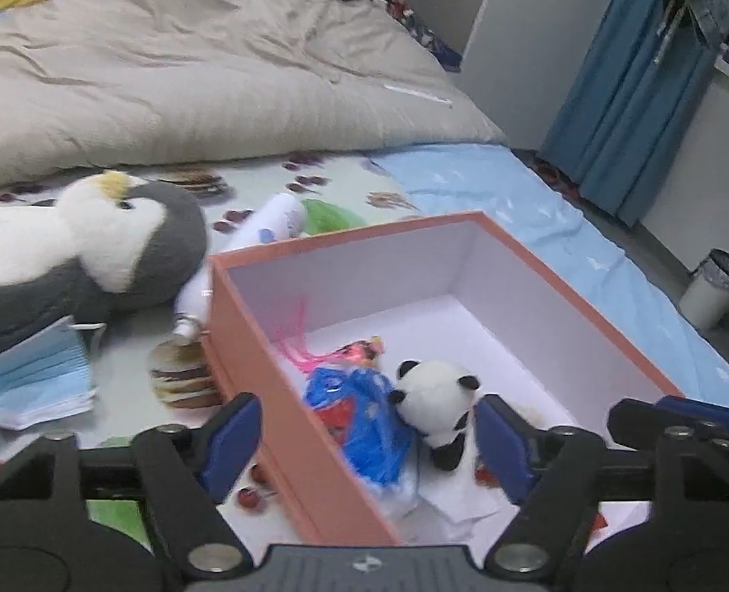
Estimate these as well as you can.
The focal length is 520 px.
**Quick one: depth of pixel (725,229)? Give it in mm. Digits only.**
1888

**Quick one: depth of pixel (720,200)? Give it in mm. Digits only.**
1888

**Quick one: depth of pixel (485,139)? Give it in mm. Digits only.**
1049

